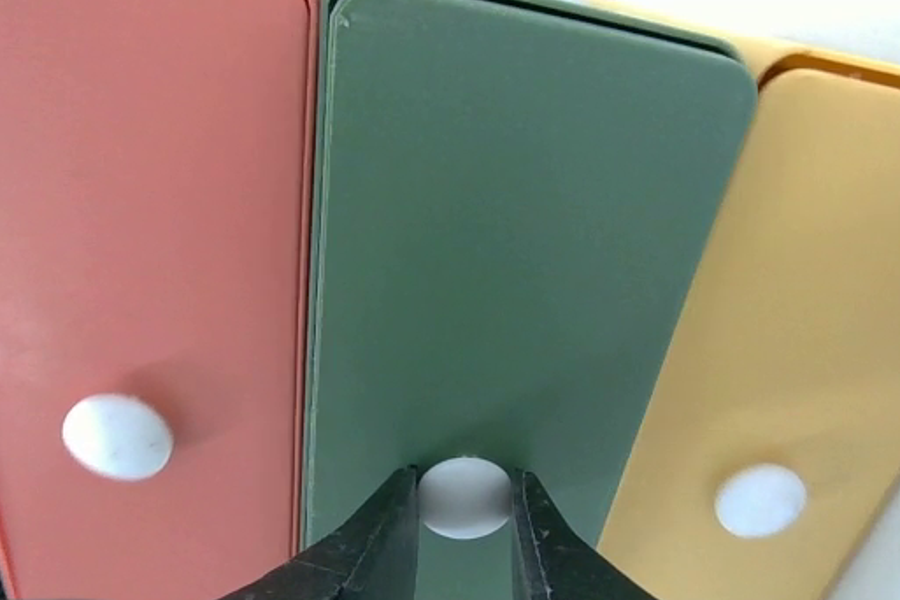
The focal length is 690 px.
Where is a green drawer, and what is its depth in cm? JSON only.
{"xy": [514, 244], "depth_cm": 12.1}
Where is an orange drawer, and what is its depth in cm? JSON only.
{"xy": [109, 209], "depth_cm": 12.3}
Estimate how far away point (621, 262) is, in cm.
12.3
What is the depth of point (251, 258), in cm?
12.9
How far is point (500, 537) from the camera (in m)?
0.161
